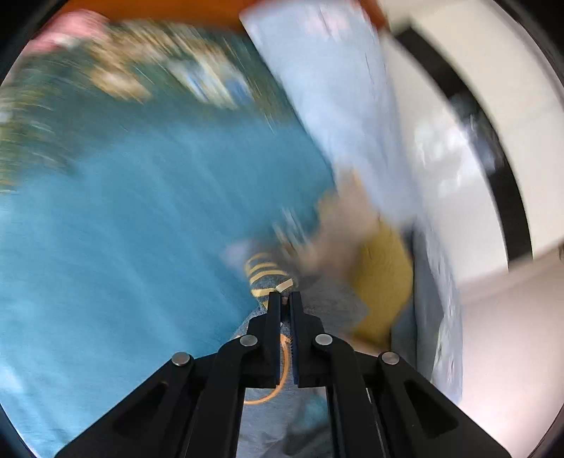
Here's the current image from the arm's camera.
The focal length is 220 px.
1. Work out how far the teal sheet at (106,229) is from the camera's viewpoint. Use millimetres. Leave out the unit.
170
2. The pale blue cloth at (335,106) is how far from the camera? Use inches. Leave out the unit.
18.4
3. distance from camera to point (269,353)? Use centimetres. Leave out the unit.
7.3
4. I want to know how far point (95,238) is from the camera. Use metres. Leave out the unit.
0.159
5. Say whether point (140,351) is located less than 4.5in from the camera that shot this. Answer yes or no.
no
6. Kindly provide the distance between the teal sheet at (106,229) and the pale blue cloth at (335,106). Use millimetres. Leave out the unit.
551
